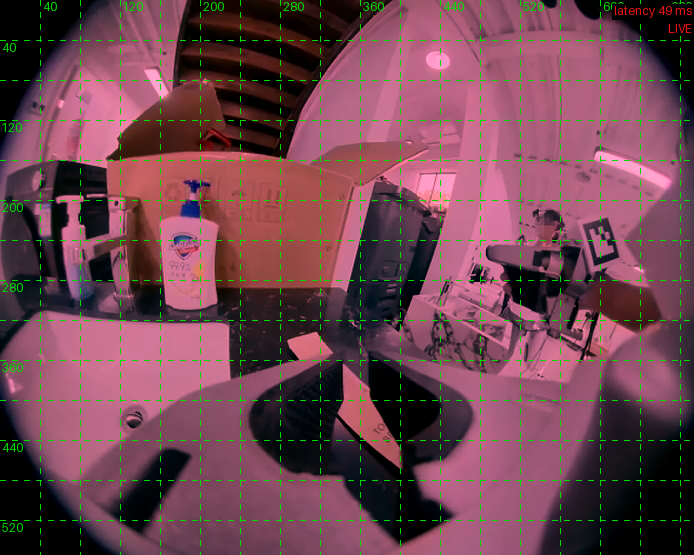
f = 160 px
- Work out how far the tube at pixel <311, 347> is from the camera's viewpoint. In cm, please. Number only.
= 21.8
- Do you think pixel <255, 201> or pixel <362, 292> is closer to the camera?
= pixel <255, 201>
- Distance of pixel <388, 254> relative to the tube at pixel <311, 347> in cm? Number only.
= 84.1
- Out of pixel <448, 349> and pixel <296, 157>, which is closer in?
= pixel <448, 349>
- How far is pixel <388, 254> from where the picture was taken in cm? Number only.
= 97.6
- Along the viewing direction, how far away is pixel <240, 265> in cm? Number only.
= 29.7
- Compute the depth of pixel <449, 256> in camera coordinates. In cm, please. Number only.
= 109.2
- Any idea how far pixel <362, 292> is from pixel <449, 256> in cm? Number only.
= 70.7
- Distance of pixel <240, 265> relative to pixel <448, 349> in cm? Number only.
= 77.1
